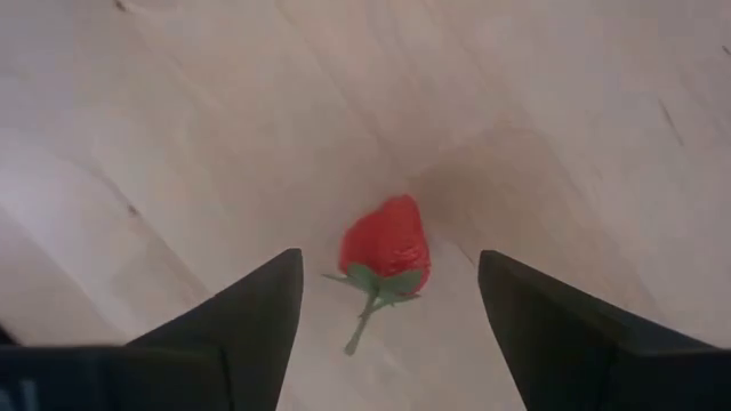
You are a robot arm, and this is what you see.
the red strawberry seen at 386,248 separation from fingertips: 0.3 in
